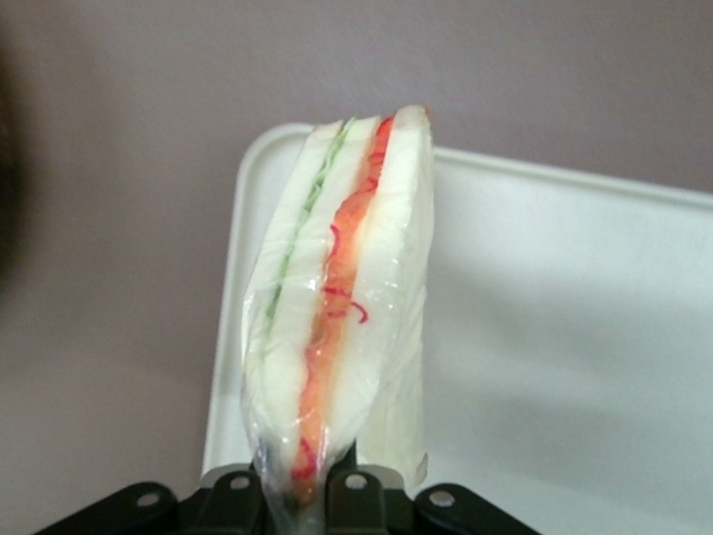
If I'm looking through this camera, how far away is the spot at (x=330, y=394) (millimetres)? Digits only. 130
Tell me: the spot at (x=620, y=426) or the spot at (x=236, y=451), which is nearer the camera? spot at (x=620, y=426)
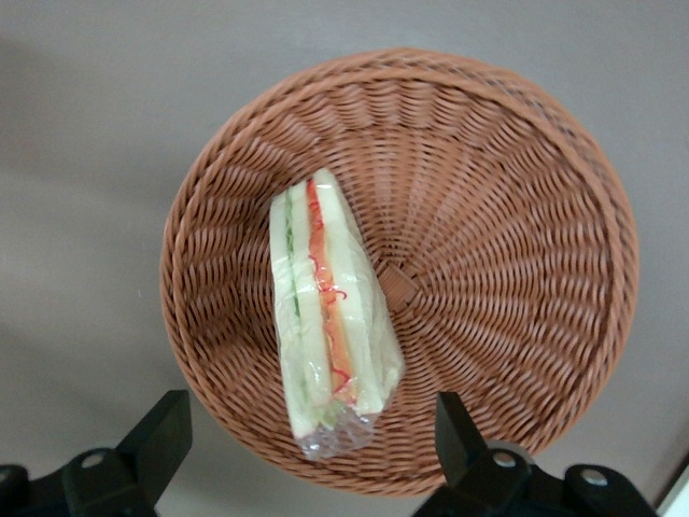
If I'm looking through this camera, how far away is the spot at (x=335, y=399) (millimetres)? Digits only. 198
Tell me: the spot at (x=261, y=107) or the spot at (x=20, y=333), which is nearer the camera? spot at (x=261, y=107)
